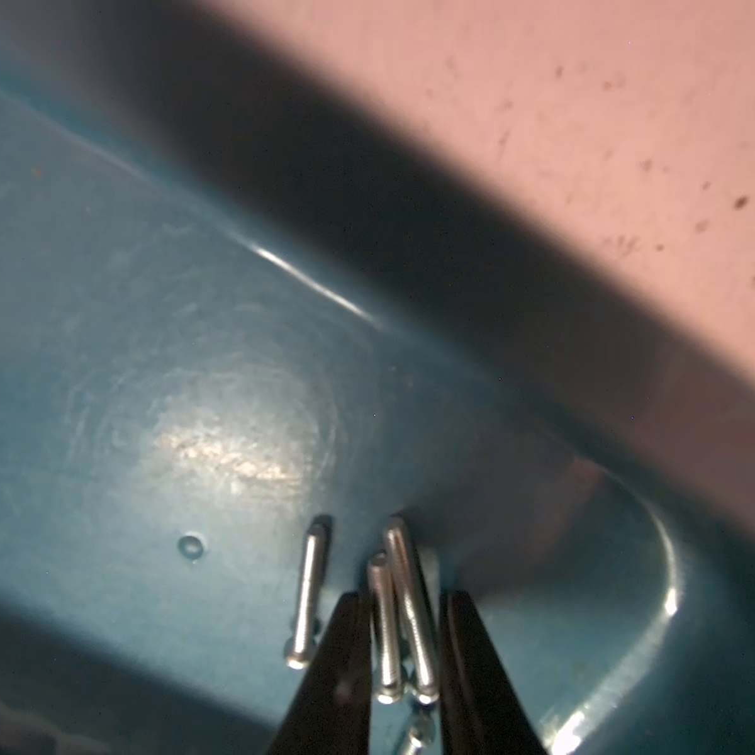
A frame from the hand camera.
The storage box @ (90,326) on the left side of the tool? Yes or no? yes
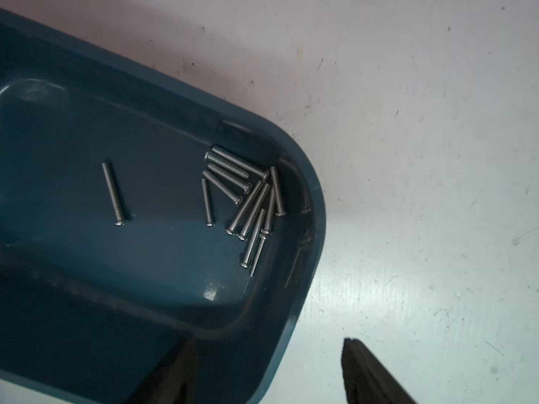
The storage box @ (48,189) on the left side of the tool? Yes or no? yes
